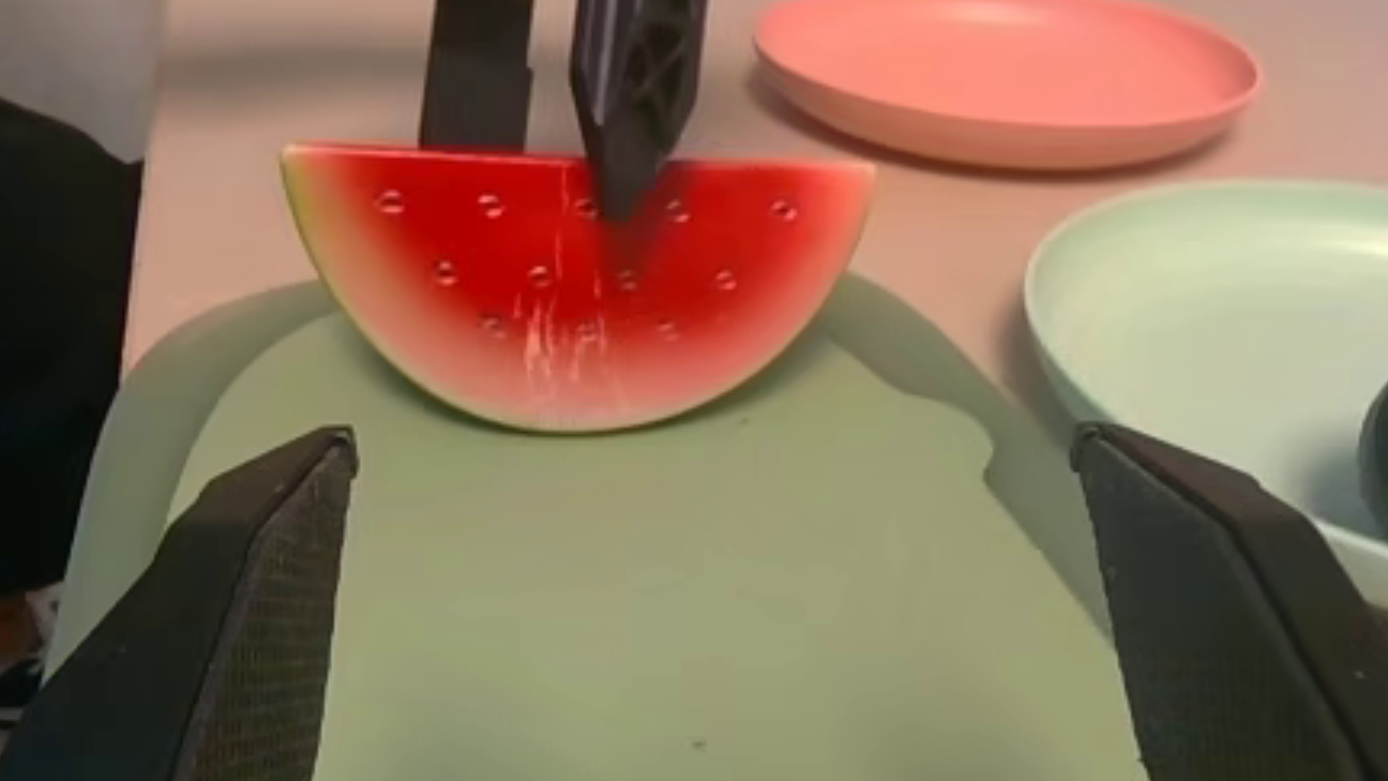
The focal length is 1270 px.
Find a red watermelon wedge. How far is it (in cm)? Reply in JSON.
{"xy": [547, 316], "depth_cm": 27.1}
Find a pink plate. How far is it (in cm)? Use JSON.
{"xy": [968, 72], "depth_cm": 46.6}
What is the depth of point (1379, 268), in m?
0.341
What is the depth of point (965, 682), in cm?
21.5
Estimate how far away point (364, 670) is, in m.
0.214
